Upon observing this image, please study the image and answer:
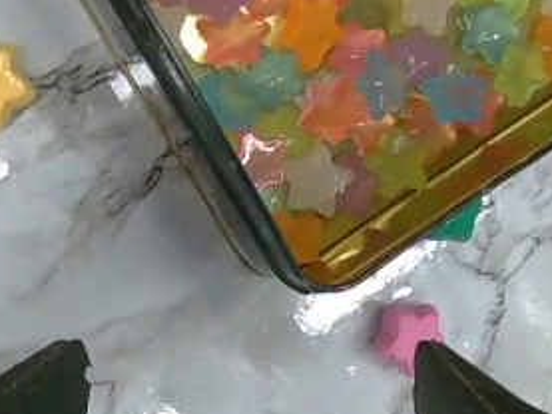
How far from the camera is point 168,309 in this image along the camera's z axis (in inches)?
9.36

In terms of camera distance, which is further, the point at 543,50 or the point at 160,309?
the point at 543,50

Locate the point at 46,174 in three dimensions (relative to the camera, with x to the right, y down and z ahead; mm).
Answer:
(-66, -9, 227)

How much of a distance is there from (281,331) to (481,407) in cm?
14.7

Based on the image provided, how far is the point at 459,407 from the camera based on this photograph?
110 millimetres

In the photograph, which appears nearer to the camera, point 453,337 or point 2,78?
point 2,78

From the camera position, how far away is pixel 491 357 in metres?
0.271

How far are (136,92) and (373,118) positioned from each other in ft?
0.238

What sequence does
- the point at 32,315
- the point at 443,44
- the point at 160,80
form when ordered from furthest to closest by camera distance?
the point at 443,44
the point at 32,315
the point at 160,80

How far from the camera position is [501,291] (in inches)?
10.70

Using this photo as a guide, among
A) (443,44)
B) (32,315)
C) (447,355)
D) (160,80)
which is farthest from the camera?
(443,44)

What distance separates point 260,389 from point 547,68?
0.142 meters

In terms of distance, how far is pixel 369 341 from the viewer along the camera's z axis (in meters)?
0.257

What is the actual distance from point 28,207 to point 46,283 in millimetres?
23

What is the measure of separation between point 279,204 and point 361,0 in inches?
2.70

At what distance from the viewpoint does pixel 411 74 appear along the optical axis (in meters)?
0.250

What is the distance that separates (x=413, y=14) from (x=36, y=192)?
12.9 cm

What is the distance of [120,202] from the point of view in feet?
0.765

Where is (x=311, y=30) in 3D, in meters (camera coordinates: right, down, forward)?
(0.011, -0.052, 0.238)

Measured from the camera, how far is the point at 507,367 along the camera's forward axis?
273mm

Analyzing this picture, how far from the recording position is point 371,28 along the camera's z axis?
9.72 inches

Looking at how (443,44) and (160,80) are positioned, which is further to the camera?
(443,44)

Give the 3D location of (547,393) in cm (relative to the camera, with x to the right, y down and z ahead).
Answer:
(9.8, 6.8, 27.8)
